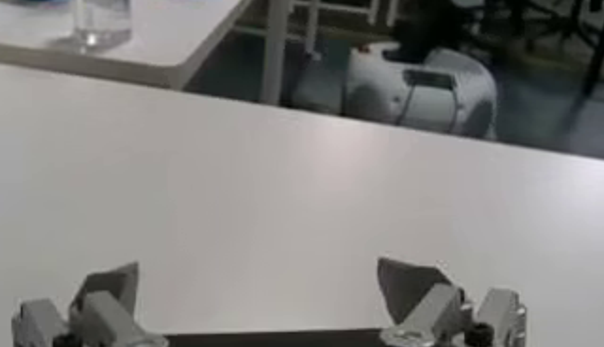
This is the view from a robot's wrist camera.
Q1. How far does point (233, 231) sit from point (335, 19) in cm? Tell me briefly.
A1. Around 343.8 cm.

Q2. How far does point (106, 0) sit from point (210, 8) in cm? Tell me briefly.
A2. Around 23.1 cm.

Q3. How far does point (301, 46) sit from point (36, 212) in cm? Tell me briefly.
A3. Around 294.4 cm.

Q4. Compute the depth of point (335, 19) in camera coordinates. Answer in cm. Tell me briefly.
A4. Somewhere near 373.3 cm.

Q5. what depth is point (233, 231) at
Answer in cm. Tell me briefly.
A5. Depth: 43.8 cm.

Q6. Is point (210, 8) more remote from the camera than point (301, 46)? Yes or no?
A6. no

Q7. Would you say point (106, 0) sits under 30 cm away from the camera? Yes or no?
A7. no

